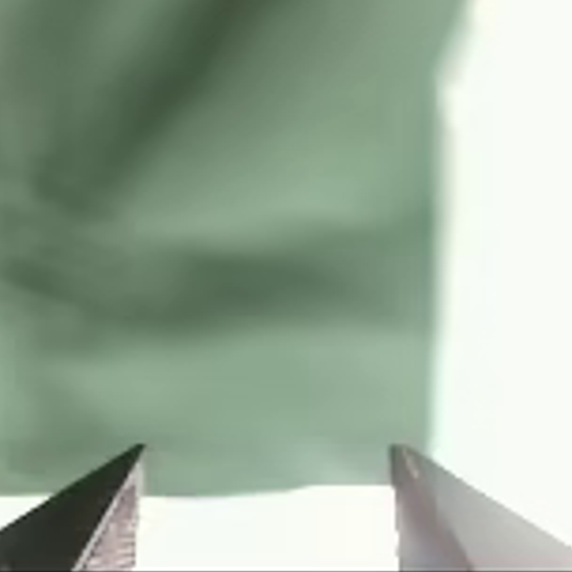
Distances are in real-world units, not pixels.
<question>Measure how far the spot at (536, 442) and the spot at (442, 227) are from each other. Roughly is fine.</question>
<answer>10 cm</answer>
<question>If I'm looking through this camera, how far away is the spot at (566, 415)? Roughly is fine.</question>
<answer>31 cm</answer>
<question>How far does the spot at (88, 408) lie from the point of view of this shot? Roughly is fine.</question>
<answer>31 cm</answer>
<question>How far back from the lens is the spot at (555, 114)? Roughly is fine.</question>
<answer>25 cm</answer>
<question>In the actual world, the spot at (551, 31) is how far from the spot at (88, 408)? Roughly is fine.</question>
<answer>20 cm</answer>
